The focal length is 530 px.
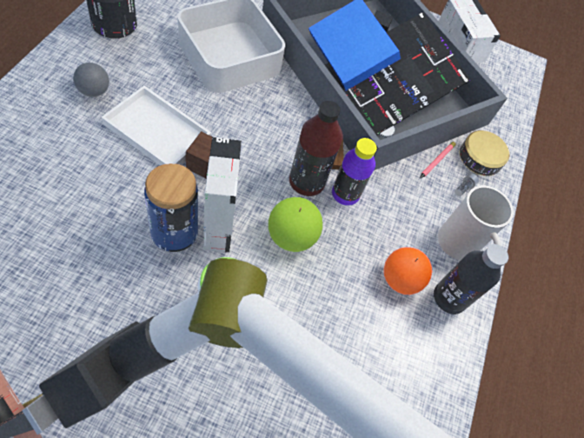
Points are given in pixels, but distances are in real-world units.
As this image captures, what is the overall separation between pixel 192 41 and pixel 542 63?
30.05 inches

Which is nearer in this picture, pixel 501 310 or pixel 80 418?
pixel 80 418

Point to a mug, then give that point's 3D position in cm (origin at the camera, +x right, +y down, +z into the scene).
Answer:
(469, 228), at (26.9, 1.4, 78.9)

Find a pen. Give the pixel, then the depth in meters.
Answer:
(437, 160), 0.950 meters

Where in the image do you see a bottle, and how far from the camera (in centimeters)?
(355, 173), 80.4 centimeters

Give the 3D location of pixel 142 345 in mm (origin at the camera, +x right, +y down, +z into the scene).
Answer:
(-127, 108, 451)

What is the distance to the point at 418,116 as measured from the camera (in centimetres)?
100.6

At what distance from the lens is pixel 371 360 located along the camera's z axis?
2.471ft

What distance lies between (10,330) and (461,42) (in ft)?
3.160

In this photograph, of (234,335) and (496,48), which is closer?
(234,335)

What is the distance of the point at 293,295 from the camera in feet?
2.577

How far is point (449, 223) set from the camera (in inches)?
32.87

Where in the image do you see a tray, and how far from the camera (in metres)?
(154, 127), 0.897 metres

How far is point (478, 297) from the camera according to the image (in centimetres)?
75.3

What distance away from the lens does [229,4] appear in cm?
101.4

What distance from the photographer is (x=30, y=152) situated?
2.754 feet

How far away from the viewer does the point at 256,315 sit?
0.416m

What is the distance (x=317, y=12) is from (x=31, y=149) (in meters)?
0.627

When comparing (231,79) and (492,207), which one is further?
(231,79)

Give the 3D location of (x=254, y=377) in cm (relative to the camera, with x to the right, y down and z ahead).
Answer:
(-5.1, 21.6, 71.6)

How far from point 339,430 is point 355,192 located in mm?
359
